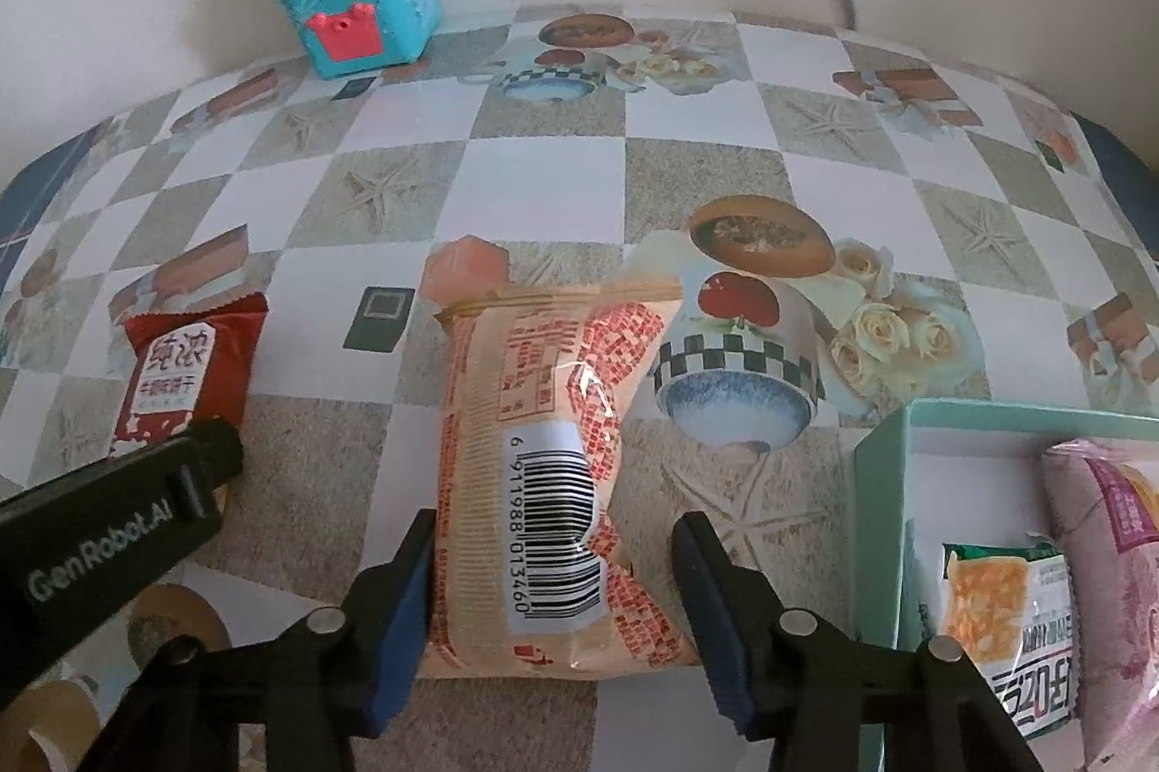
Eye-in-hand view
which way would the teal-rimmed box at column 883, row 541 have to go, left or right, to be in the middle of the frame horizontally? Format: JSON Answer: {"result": "left"}
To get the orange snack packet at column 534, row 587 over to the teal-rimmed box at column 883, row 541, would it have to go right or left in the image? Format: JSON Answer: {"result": "right"}
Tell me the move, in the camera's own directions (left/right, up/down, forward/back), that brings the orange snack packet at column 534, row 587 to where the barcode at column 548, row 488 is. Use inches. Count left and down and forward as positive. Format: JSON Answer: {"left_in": -0.1, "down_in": -0.7, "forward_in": 0.2}
